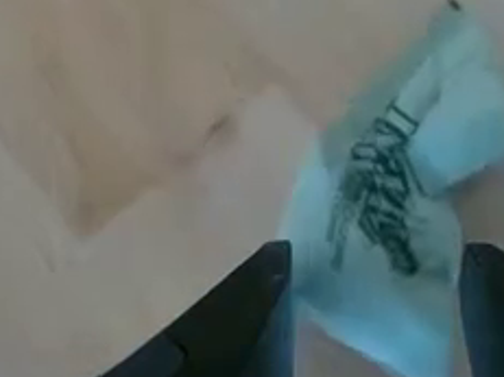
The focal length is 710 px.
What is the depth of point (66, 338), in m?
0.119
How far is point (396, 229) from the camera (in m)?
0.107
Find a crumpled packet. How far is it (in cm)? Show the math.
Pixel: (396, 197)
Opposite edges: (349, 348), (462, 9)
Apparent size = √((462 - 349)² + (348 - 9)²) = 357 px
Physical size ≈ 5.9 cm
Distance from the camera = focal length × physical size / apparent size = 710 × 5.9 / 357 = 11.7 cm
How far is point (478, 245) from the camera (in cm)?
10.6
